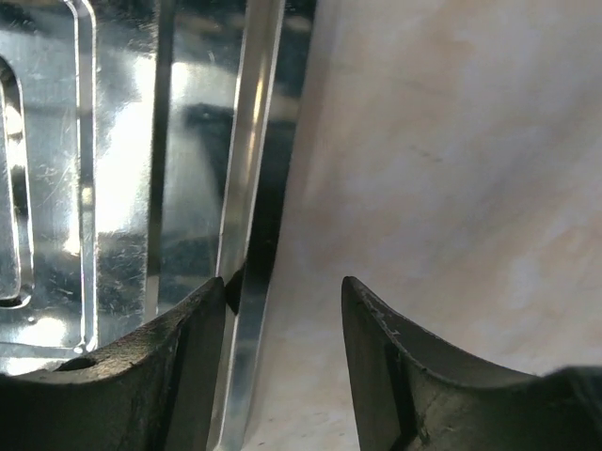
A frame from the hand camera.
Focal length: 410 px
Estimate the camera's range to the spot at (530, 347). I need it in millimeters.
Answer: Somewhere near 186 mm.
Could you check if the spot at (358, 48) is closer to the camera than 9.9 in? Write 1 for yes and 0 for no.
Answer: 1
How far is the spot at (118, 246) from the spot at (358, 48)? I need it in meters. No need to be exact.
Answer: About 0.11 m.
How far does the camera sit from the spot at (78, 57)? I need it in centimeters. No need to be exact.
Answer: Close to 12 cm.
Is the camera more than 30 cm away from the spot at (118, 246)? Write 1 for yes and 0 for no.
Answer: 0
